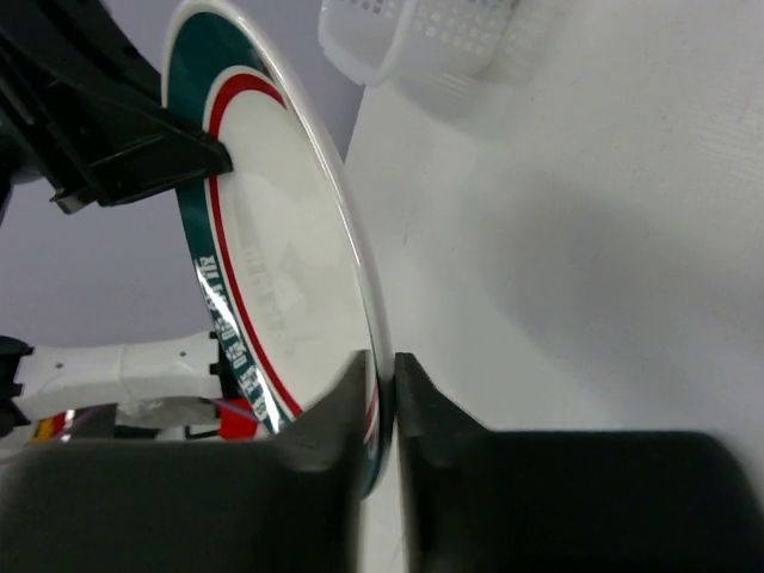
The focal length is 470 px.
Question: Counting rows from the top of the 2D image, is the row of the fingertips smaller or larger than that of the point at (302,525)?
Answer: smaller

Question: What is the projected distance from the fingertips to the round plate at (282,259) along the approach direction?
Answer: 73mm

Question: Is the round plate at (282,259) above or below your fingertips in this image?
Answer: above

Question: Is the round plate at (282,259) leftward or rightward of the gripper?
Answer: left

